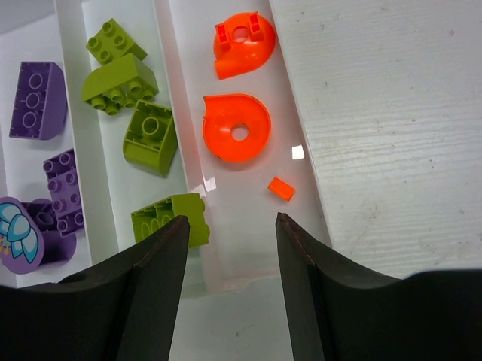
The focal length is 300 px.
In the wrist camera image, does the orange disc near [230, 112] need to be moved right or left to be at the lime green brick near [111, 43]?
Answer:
left
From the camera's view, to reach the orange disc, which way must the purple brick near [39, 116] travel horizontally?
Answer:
right
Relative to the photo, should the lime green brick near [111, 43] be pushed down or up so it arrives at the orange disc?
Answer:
down
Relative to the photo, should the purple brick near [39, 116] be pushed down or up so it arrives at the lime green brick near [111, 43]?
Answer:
up
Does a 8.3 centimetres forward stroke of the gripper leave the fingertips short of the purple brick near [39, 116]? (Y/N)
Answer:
Y
